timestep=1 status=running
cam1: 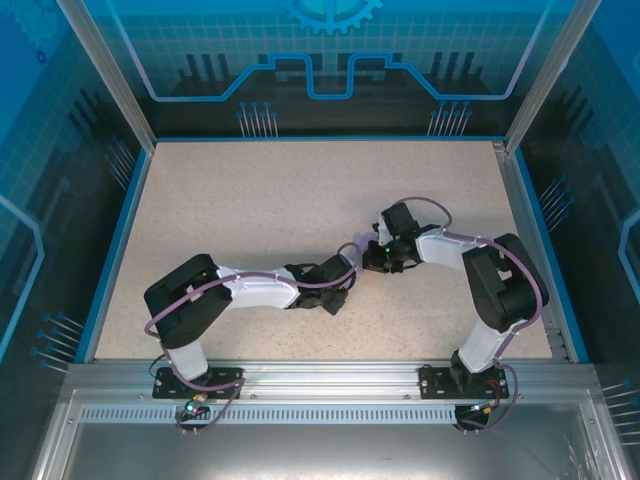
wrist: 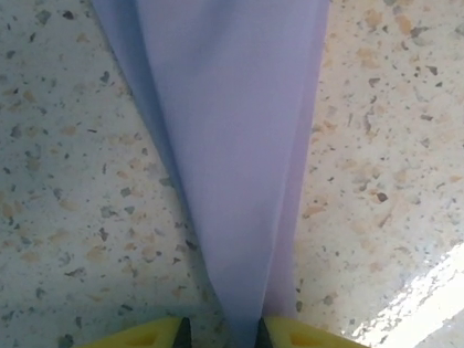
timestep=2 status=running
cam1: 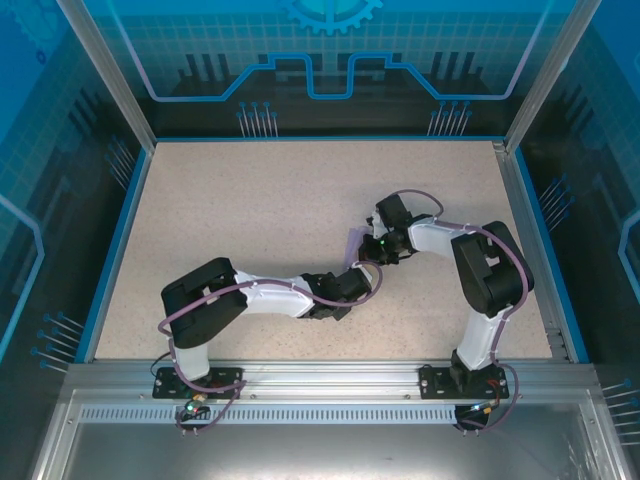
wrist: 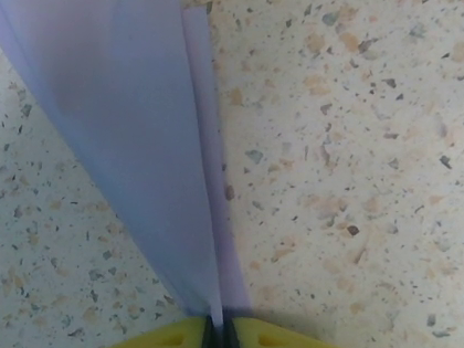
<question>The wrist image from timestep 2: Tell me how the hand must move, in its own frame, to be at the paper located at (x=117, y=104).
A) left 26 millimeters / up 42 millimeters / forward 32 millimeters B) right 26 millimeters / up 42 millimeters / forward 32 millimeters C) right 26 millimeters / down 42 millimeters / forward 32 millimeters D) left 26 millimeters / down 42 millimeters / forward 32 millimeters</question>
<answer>A</answer>
